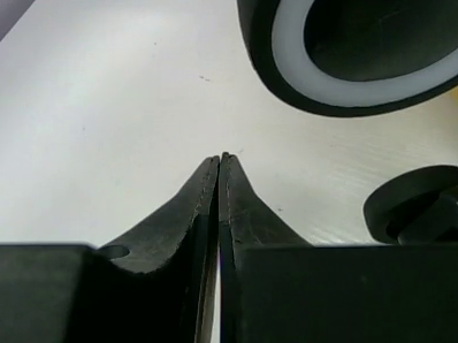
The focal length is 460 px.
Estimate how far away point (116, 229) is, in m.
0.324
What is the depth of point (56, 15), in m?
0.569
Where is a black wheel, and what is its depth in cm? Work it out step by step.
Location: (407, 195)
Edge pixels: (369, 231), (446, 165)
Apparent size = sqrt((446 - 369)^2 + (231 - 165)^2) = 101 px
Real size ≈ 4.4 cm
Distance = focal length * real size / apparent size = 460 * 4.4 / 101 = 20.0 cm
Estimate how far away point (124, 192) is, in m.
0.340
